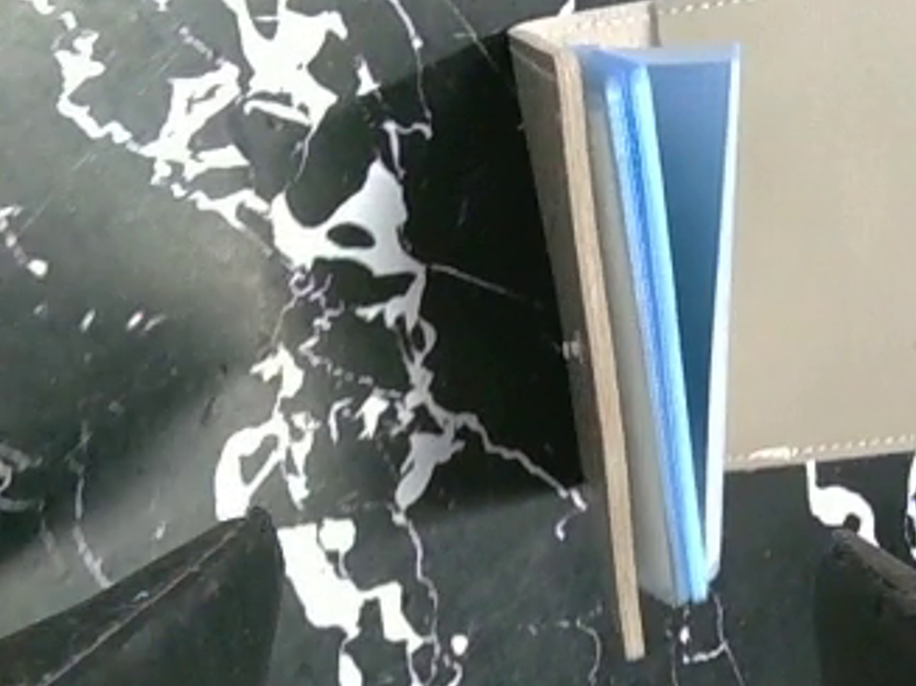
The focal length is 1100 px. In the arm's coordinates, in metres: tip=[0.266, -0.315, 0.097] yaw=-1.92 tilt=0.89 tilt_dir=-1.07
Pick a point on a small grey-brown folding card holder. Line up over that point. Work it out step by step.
Small grey-brown folding card holder: pixel (763, 197)
Going straight down, the gripper lands at: (286, 436)
Error right in the picture: about 0.090 m
Error up in the picture: about 0.043 m
Picture right, in the arm's axes = (cos(yaw), sin(yaw)) = (cos(-1.92), sin(-1.92)) = (-0.342, -0.940)
Picture up, in the arm's axes = (-sin(yaw), cos(yaw)) = (0.940, -0.342)
Move = error right * picture right + error up * picture up = 0.090 * (-0.342, -0.940) + 0.043 * (0.940, -0.342) = (0.010, -0.099) m
New position = tip + move = (0.266, -0.315) + (0.010, -0.099) = (0.276, -0.414) m
Distance to move = sqrt(0.010^2 + (-0.099)^2) = 0.100 m
Lined up before moving (within 0.02 m)? 0.100 >= 0.02, so no
